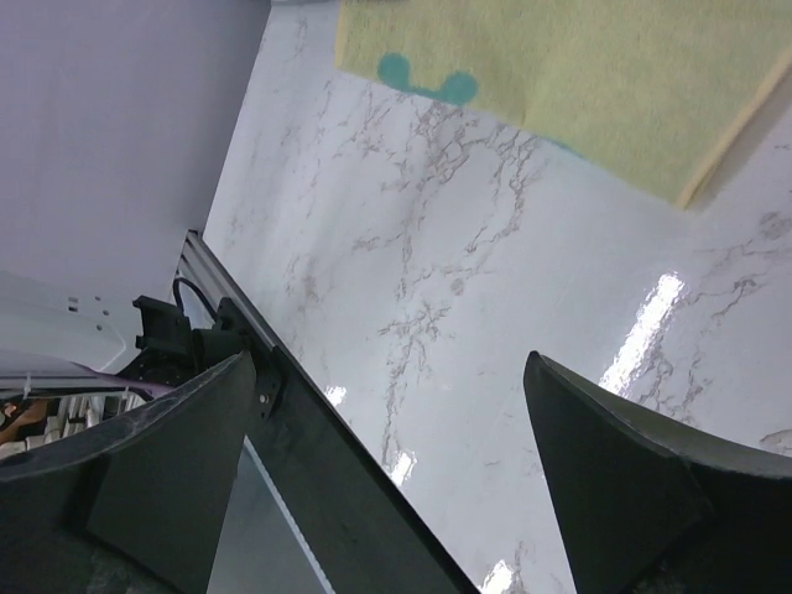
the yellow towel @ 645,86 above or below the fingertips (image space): above
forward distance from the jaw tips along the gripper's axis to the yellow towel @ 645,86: 18 cm
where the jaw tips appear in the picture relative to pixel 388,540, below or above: above
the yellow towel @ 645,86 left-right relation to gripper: right
